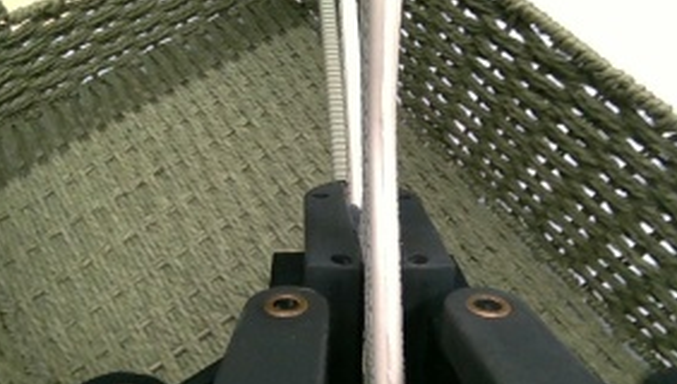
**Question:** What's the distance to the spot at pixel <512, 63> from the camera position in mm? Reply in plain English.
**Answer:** The spot at pixel <512, 63> has a depth from the camera of 234 millimeters.

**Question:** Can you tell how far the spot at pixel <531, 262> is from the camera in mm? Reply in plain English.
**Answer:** The z-distance from the camera to the spot at pixel <531, 262> is 282 millimeters.

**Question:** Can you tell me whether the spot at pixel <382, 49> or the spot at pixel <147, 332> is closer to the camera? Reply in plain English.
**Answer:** Between the spot at pixel <382, 49> and the spot at pixel <147, 332>, the one closer to the camera is the spot at pixel <382, 49>.

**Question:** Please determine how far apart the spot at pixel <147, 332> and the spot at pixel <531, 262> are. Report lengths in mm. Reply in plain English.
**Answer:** The vector from the spot at pixel <147, 332> to the spot at pixel <531, 262> has a length of 206 millimeters.

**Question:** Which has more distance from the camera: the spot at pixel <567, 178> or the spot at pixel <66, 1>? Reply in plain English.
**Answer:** Out of the spot at pixel <66, 1> and the spot at pixel <567, 178>, the one further from the camera is the spot at pixel <66, 1>.

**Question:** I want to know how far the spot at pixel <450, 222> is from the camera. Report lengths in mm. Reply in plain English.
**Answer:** In this image, the depth of the spot at pixel <450, 222> is roughly 293 millimeters.

